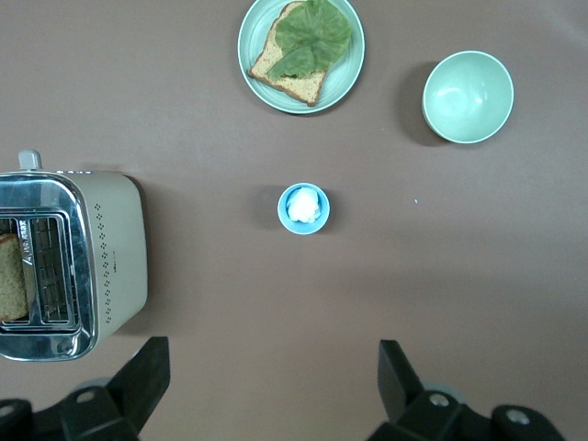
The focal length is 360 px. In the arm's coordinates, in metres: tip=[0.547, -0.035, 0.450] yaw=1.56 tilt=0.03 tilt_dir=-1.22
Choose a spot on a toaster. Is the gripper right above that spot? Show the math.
Toaster: pixel (76, 220)
Spot straight below the gripper: (297, 234)
Offset right in the image ≈ -0.272 m
Offset up in the image ≈ 0.045 m
Image right, in the arm's axes = (cos(yaw), sin(yaw)) = (cos(1.56), sin(1.56)) = (0.011, 1.000)
Image up, in the arm's axes = (-sin(yaw), cos(yaw)) = (-1.000, 0.011)
Move = offset right * image right + offset up * image up = -0.272 * (0.011, 1.000) + 0.045 * (-1.000, 0.011) = (-0.048, -0.272) m
Goal = tip + move = (0.547, -0.035) + (-0.048, -0.272) = (0.499, -0.307) m
Distance to move = sqrt((-0.048)^2 + (-0.272)^2) = 0.276 m
Lined up (within 0.02 m)? 0.276 >= 0.02, so no
